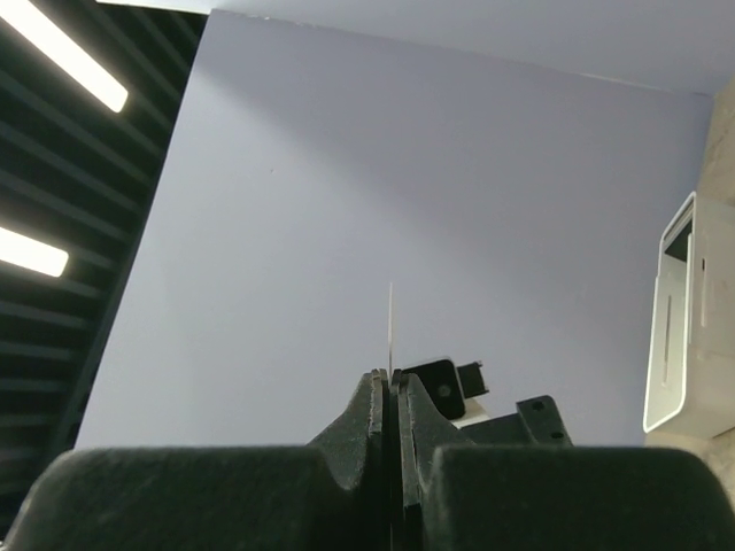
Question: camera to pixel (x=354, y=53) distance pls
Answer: around 0.916 meters

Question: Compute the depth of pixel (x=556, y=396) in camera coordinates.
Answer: around 0.720 meters

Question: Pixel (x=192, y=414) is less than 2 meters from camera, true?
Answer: yes

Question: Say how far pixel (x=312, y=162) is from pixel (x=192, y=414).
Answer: around 0.479 meters

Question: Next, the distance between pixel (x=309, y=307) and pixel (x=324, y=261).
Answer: around 0.081 meters

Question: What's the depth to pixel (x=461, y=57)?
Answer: around 0.875 meters

